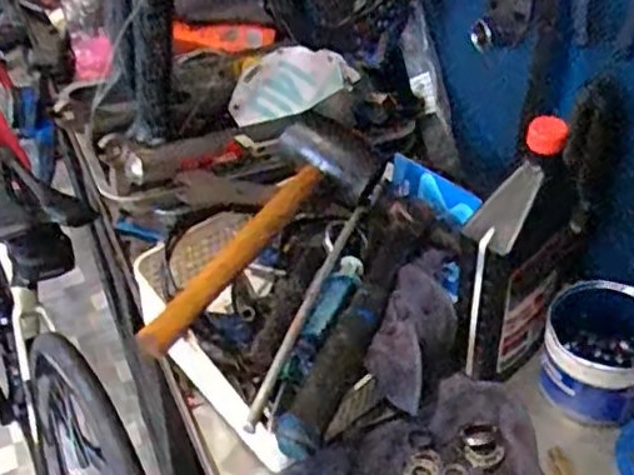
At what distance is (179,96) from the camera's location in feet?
3.052

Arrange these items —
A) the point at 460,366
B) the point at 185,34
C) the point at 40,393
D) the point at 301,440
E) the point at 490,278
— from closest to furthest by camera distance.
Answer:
the point at 301,440 → the point at 490,278 → the point at 460,366 → the point at 185,34 → the point at 40,393

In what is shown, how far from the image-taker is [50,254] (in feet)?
3.399

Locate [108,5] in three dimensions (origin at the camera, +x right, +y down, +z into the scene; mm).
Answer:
(-268, -297, 980)

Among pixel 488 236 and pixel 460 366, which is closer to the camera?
pixel 488 236

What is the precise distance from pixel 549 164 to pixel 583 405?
0.228 meters

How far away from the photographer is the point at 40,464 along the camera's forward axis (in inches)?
54.45

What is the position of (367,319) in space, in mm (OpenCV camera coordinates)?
(45, 74, 681)

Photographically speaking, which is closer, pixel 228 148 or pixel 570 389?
pixel 570 389

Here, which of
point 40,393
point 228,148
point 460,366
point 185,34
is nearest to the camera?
point 460,366

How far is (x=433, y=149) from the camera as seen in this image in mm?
1013

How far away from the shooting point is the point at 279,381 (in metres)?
0.621

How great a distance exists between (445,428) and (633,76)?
1.136 ft

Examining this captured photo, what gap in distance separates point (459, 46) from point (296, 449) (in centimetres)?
55.8

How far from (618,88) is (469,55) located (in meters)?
0.324

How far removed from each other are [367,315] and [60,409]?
79.3cm

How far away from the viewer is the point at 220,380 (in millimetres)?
659

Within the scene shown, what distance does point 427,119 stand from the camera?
991mm

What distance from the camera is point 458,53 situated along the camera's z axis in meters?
0.926

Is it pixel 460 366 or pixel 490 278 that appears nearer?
pixel 490 278

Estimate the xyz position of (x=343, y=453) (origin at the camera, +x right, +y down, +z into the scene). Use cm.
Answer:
(2.4, 19.4, 68.1)

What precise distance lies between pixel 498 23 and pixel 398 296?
300 millimetres

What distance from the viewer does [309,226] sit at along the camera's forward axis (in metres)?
0.819
